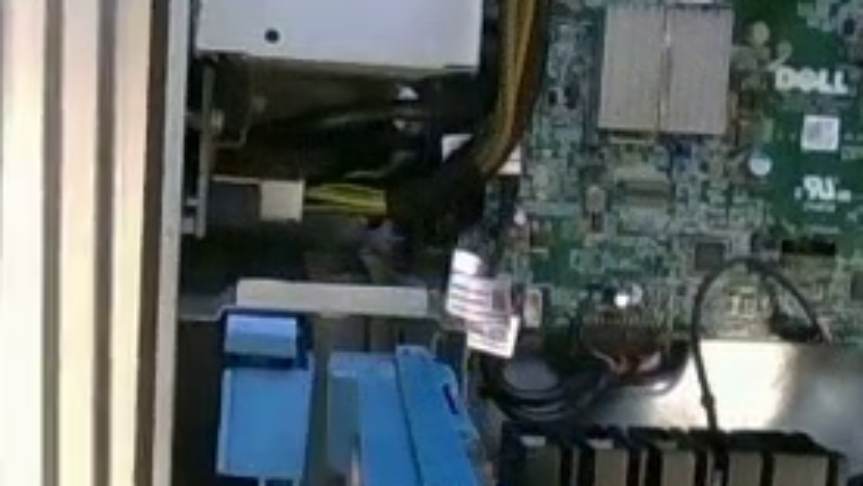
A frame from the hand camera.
**Quick one: the square silver processor chip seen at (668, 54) wider than 2 centimeters? (Y/N)**
Y

**For the square silver processor chip to end up horizontally centred in the image, which way sideways does it need to move?**
left

